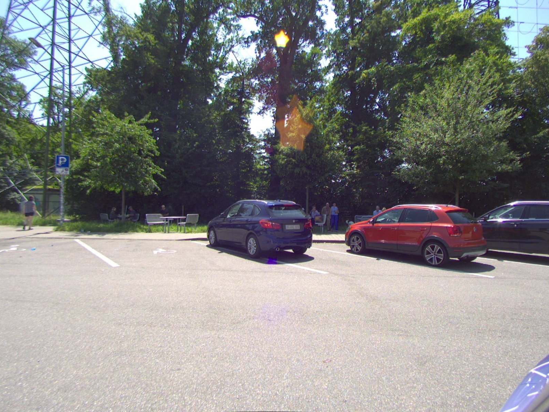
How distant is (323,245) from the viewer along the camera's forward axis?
1183 cm

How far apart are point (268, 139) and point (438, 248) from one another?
21.5 meters

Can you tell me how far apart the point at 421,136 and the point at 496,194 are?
20.3 feet

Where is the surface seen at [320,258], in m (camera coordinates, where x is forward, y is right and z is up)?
(9.23, 1.25, -1.35)

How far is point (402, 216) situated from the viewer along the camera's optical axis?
9236 mm

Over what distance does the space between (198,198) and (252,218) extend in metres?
19.6

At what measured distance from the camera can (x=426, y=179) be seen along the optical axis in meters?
18.7

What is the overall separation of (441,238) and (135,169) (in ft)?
52.2

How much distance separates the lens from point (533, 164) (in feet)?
66.3

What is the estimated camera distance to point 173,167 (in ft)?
85.2

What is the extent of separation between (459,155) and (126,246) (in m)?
14.9

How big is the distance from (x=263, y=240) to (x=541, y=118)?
21737 mm

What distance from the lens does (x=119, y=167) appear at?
17758 millimetres

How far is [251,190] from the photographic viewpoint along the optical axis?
2942cm

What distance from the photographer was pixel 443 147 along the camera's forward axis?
16540 millimetres

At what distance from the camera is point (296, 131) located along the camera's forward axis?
59.4 feet

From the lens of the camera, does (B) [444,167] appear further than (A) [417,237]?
Yes

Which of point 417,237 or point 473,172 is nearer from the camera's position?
point 417,237

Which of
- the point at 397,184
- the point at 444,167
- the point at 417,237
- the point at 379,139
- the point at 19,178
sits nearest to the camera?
the point at 417,237

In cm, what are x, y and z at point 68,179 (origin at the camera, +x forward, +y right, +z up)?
(2953, -1810, 222)

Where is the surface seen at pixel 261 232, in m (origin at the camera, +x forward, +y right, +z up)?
(8.96, -0.34, -0.67)

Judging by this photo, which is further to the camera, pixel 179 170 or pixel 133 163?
pixel 179 170

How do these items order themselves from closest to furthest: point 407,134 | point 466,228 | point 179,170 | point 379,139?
point 466,228, point 407,134, point 379,139, point 179,170
